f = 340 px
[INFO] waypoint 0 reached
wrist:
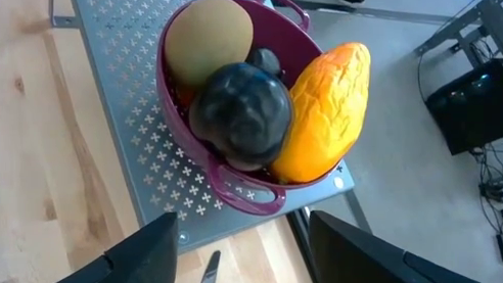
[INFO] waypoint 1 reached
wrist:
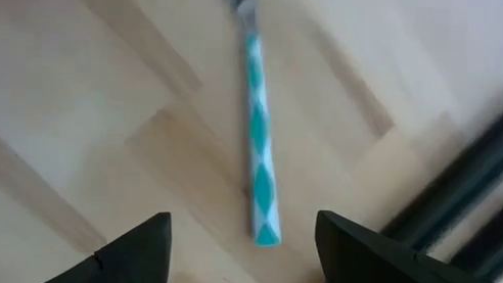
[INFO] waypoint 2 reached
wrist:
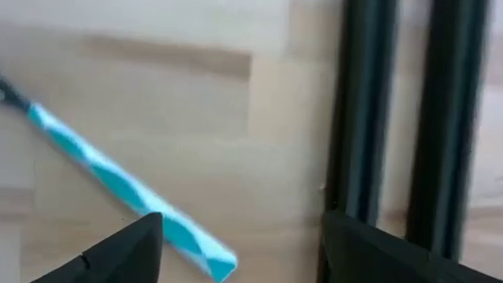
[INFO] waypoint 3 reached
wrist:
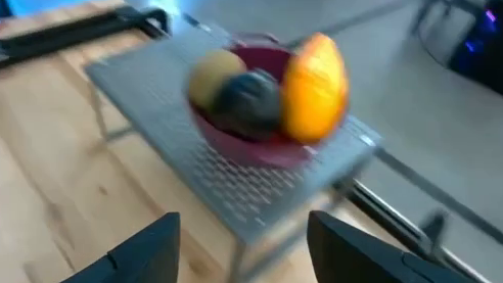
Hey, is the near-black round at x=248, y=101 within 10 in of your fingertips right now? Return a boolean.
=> True
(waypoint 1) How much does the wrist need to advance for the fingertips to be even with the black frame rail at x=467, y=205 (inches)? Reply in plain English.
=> About 3.8 in, forward only.
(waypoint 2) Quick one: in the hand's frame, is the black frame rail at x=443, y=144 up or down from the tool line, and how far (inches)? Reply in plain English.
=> Around 0.2 in up, I think.
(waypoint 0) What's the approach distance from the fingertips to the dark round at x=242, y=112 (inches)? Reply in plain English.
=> 2.7 in.
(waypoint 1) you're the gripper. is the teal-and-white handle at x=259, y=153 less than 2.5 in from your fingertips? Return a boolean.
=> False
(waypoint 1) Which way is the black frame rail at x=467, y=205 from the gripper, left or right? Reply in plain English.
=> Right, I think.
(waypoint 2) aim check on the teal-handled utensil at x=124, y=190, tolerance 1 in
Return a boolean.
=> False
